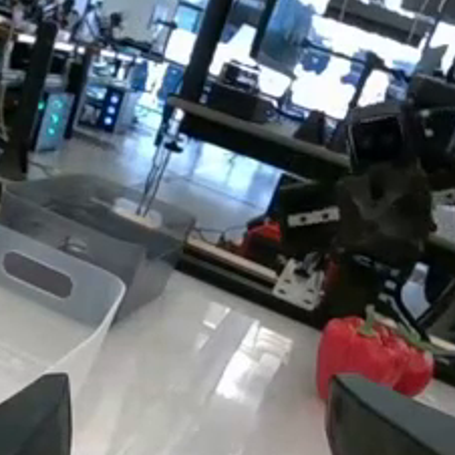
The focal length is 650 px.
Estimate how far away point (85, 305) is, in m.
0.490
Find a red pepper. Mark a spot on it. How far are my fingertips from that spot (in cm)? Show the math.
Where the fingertips would meet: pixel (200, 415), depth ≈ 11.0 cm
Red pepper: pixel (357, 353), depth ≈ 54.3 cm
Ahead = object depth - fingertip depth = 54.3 - 11.0 = 43.3 cm
Right of the fingertips ≈ 17.1 cm
Down from the fingertips ≈ 2.4 cm
Distance = √(ahead² + right² + down²) = √(43.3² + 17.1² + 2.4²) = 46.6 cm
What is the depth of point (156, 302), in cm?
61.5
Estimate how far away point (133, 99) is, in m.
4.031
